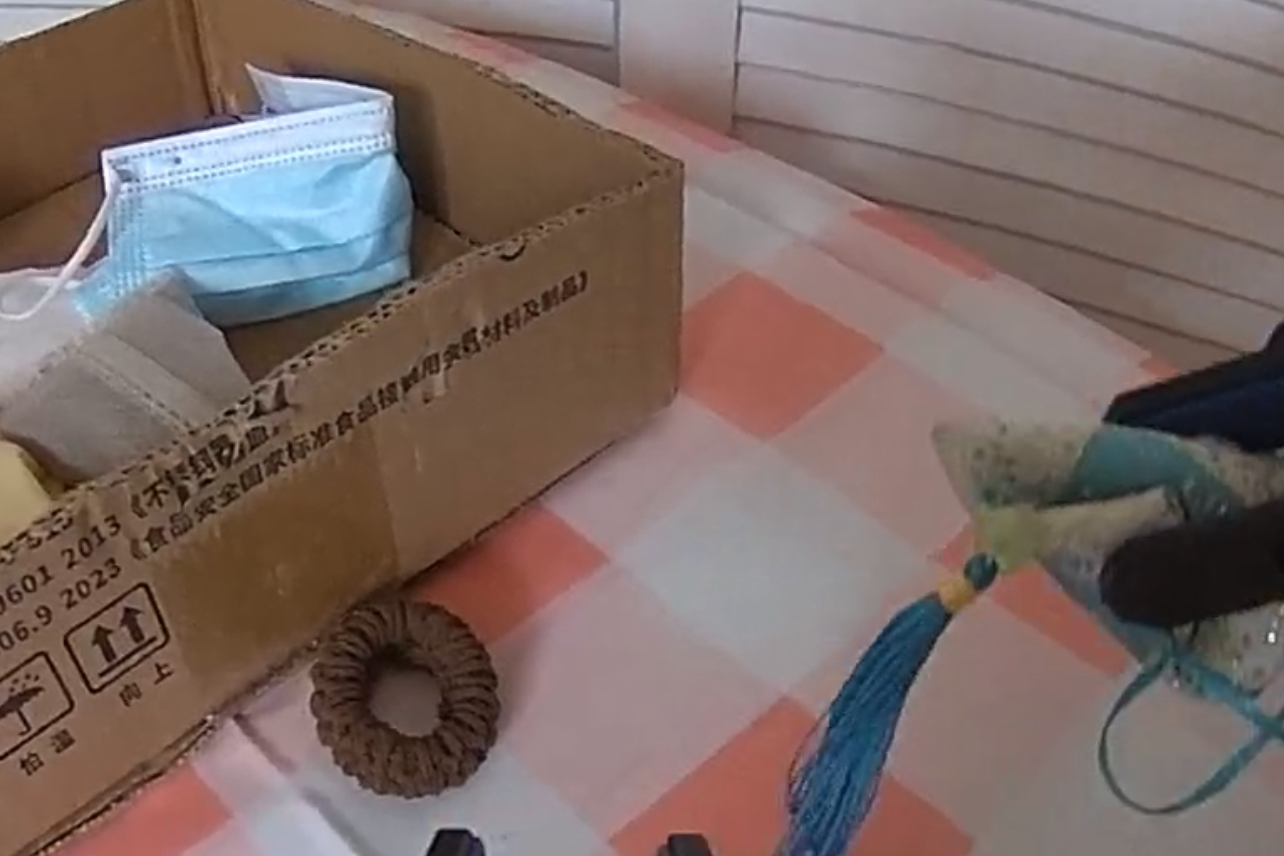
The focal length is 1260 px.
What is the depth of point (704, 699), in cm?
28.1
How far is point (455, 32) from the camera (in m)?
0.529
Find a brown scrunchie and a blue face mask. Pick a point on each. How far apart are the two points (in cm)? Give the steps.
Brown scrunchie: pixel (408, 690), depth: about 28.0 cm
Blue face mask: pixel (271, 229), depth: about 33.4 cm
Offset across the image: about 13.1 cm
Depth offset = 33.4 - 28.0 = 5.4 cm
Total distance = sqrt(offset across the image^2 + depth offset^2) = sqrt(13.1^2 + 5.4^2) = 14.2 cm
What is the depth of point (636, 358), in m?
0.311
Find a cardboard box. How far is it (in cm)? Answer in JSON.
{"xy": [422, 447], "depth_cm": 27.1}
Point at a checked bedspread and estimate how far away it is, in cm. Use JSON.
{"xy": [757, 380], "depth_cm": 35.0}
